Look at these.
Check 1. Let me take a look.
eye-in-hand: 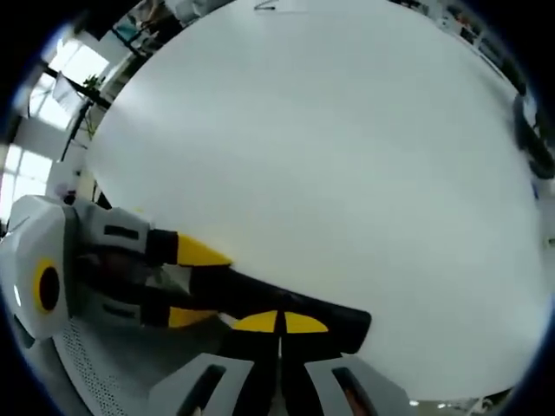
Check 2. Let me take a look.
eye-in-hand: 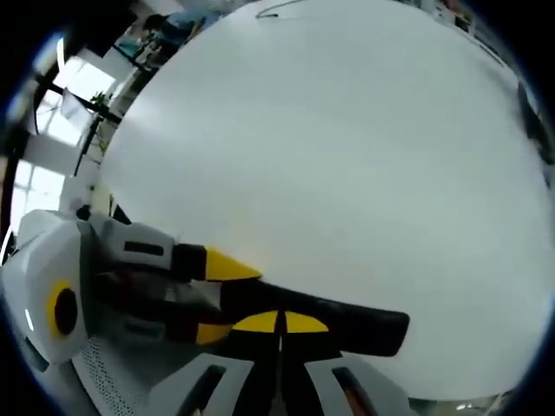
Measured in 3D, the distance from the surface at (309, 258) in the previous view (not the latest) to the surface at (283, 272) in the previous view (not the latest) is 23mm.
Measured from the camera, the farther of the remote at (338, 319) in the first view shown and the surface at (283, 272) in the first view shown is the surface at (283, 272) in the first view shown.
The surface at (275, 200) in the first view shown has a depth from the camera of 152mm.
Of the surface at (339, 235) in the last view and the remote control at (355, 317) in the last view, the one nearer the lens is the remote control at (355, 317) in the last view.
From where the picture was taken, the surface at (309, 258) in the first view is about 140mm away.
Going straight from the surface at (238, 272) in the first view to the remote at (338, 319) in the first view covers 87mm.
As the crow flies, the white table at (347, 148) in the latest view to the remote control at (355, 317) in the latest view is 137mm.
